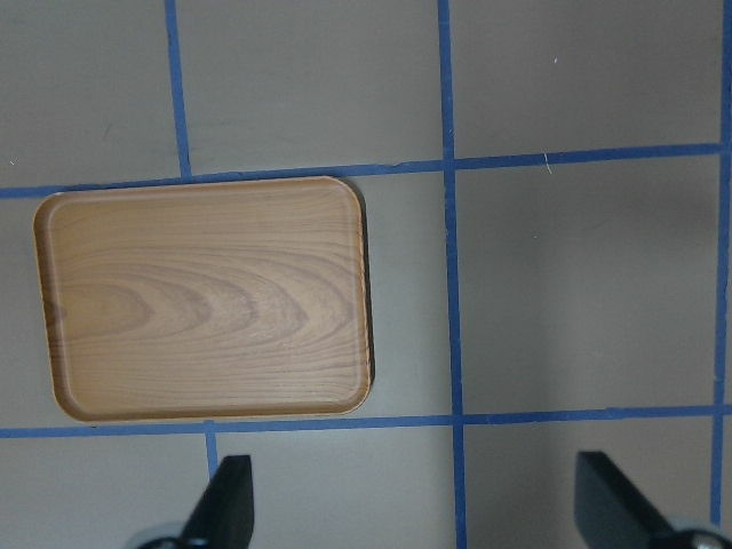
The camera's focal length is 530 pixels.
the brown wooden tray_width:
0.223 meters
